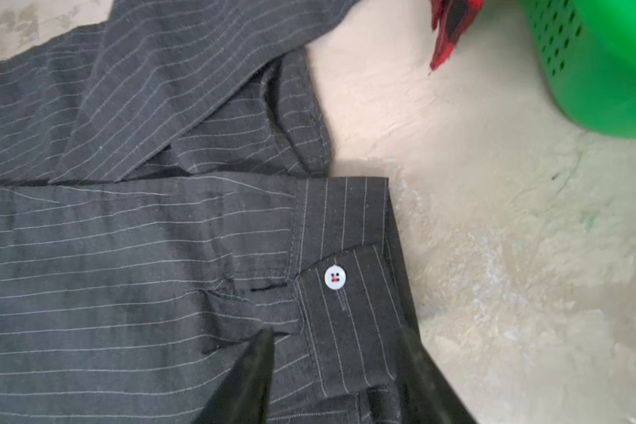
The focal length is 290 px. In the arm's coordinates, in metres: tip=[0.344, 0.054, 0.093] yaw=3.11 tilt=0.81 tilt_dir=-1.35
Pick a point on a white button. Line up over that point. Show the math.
White button: pixel (335, 273)
Going straight down, the gripper lands at: (356, 329)
Error right in the image ≈ -0.010 m
Error up in the image ≈ 0.025 m
Image right, in the arm's axes = (cos(yaw), sin(yaw)) = (cos(3.11), sin(3.11)) = (-1.000, 0.032)
Image up, in the arm's axes = (-sin(yaw), cos(yaw)) = (-0.032, -1.000)
Move = error right × image right + error up × image up = -0.010 × (-1.000, 0.032) + 0.025 × (-0.032, -1.000) = (0.009, -0.025) m
Goal = tip + move = (0.344, 0.054) + (0.009, -0.025) = (0.353, 0.029) m
Distance to move = √(0.009² + (-0.025)²) = 0.027 m
Lined up to begin with (within 0.02 m)? 0.027 ≥ 0.02, so no
